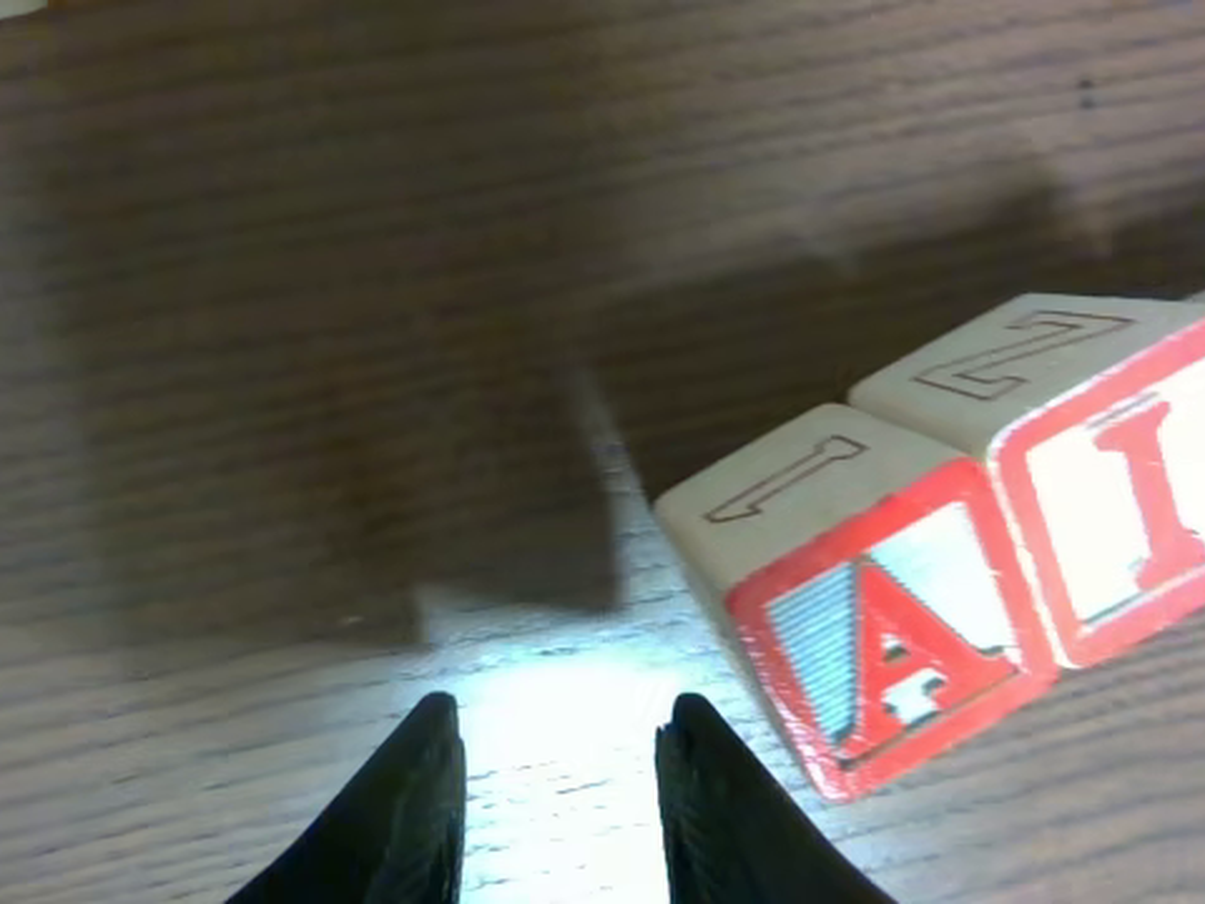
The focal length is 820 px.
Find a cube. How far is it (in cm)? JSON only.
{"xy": [837, 536], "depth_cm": 8.0}
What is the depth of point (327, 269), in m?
0.096
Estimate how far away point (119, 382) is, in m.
0.096
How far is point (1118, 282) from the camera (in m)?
0.111
